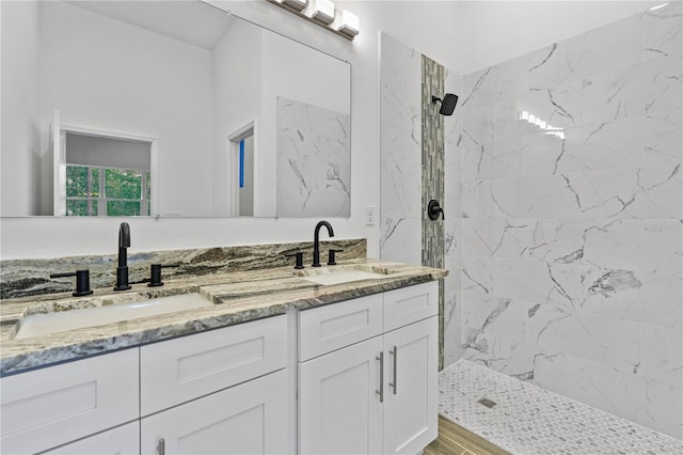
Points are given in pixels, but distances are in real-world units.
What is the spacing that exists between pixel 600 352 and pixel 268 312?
2078 mm

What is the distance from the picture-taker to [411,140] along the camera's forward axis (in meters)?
2.25

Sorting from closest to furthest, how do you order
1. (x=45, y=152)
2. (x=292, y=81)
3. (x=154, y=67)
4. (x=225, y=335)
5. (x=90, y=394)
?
(x=90, y=394) → (x=225, y=335) → (x=45, y=152) → (x=154, y=67) → (x=292, y=81)

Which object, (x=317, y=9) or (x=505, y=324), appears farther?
(x=505, y=324)

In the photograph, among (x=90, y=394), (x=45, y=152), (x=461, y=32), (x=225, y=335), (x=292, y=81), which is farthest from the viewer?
(x=461, y=32)

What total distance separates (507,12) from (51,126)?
9.15 ft

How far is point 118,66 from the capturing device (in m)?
1.24

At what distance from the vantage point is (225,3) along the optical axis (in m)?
1.47

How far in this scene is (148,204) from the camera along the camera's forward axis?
130cm

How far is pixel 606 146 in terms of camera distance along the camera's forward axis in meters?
1.96

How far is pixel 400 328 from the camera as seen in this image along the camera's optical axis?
1.43m

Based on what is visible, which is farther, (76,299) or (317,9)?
(317,9)

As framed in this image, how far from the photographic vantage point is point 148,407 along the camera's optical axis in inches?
31.0

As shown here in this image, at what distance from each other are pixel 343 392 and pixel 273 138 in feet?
3.82

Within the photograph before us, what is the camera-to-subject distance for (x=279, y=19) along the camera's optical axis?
164 cm

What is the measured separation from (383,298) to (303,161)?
2.74ft

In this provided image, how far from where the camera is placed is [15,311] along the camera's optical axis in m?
0.90

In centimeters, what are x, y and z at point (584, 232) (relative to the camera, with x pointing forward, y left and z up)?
(206, -148, -3)

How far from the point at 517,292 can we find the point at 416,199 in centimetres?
98

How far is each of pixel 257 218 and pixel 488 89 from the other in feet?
6.61

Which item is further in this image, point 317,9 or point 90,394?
point 317,9

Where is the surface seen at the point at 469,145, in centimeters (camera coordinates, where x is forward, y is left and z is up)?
(265, -100, 64)

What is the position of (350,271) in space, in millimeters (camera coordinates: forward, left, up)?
(1740, -47, -228)
